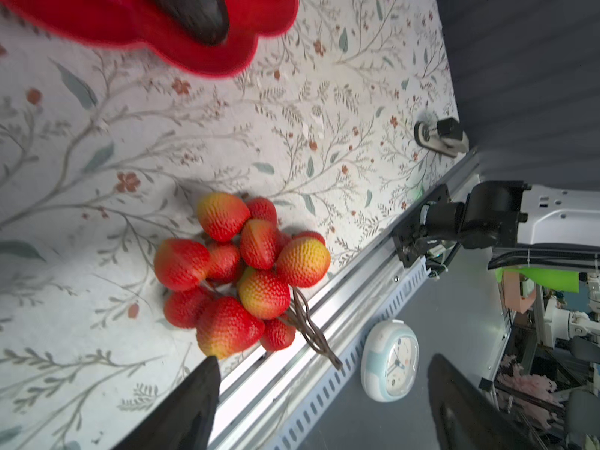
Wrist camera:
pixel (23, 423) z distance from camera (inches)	6.9
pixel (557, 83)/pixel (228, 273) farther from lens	pixel (557, 83)
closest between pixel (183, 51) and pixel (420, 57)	pixel (183, 51)
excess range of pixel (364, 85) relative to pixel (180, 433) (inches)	11.3
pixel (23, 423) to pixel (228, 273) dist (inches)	5.7
